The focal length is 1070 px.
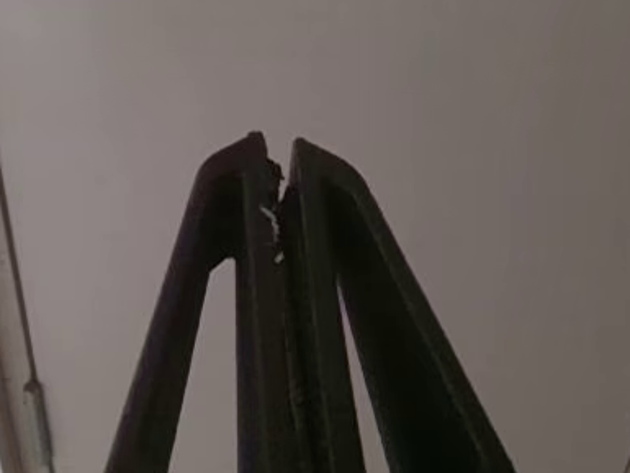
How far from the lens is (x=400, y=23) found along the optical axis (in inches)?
26.43

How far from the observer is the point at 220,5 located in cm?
66.4

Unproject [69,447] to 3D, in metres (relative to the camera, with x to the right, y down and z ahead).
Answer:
(-0.215, 0.184, 0.908)

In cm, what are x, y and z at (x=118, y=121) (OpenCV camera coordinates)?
(-13.5, -7.8, 71.3)

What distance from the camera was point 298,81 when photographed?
69.7 cm

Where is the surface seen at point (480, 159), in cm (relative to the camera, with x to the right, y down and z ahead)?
(10.7, -5.2, 73.3)

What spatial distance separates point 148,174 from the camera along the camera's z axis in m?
0.74

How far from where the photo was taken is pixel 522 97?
70.5 centimetres

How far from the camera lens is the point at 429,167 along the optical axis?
2.414 feet

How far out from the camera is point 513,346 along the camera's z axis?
2.748 ft

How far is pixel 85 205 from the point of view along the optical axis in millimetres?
755

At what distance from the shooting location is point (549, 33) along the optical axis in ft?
2.22

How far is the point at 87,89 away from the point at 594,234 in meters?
0.37
